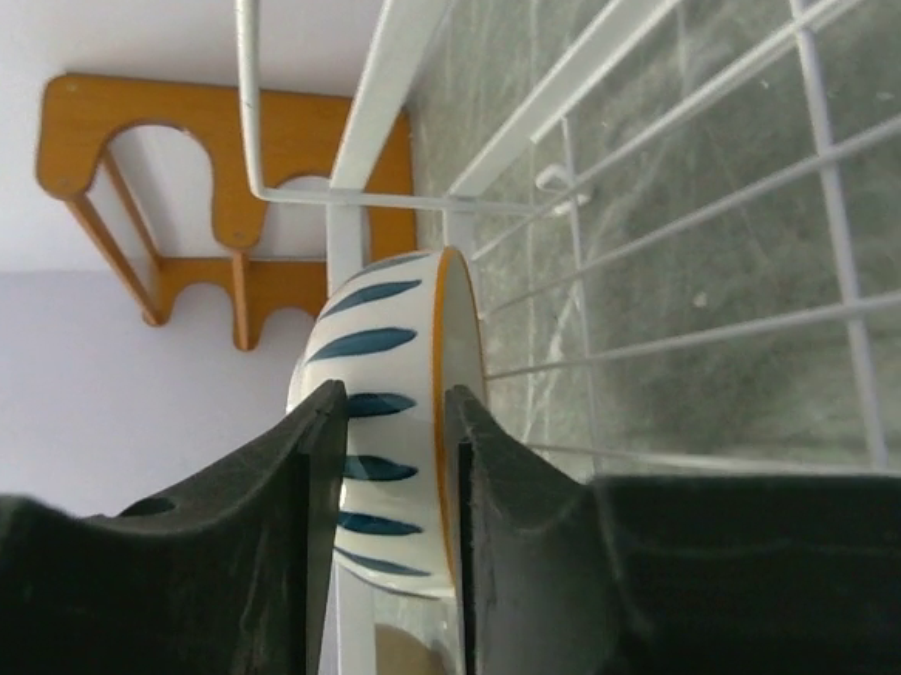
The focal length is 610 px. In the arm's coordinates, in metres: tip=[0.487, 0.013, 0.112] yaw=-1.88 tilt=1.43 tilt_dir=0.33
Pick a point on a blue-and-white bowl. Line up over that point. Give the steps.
Blue-and-white bowl: at (394, 335)
Spot straight below the gripper: (405, 388)
Gap right in the image: about -0.007 m
Gap up in the image: about 0.013 m
Image right, in the arm's axes = (cos(yaw), sin(yaw)) = (cos(-1.88), sin(-1.88)) = (-0.304, -0.953)
Image up, in the arm's axes = (-sin(yaw), cos(yaw)) = (0.953, -0.304)
Move = gap right * image right + gap up * image up = -0.007 * (-0.304, -0.953) + 0.013 * (0.953, -0.304) = (0.015, 0.003) m
Target = tip + move = (0.487, 0.013) + (0.015, 0.003) = (0.502, 0.016) m
Distance to move = sqrt(0.015^2 + 0.003^2) = 0.015 m
Already lined up (within 0.02 m)? 0.015 < 0.02, so yes
